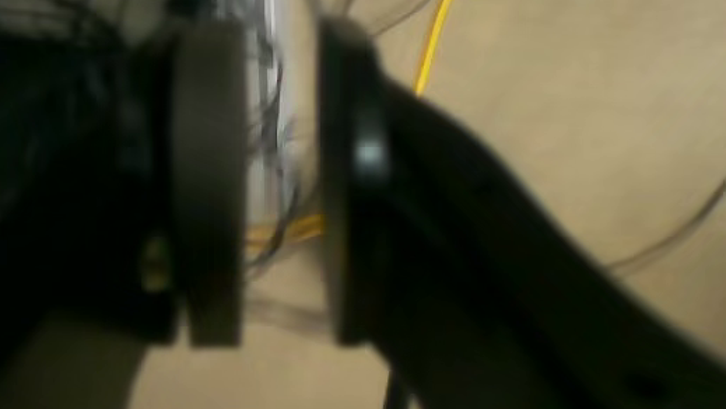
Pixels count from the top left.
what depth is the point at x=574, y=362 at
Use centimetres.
6.3
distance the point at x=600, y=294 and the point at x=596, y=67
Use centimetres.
44.7
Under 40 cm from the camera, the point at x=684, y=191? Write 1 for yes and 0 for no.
0
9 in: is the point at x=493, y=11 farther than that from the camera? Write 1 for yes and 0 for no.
1
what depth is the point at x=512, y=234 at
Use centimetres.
7.8
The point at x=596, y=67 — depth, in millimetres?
490
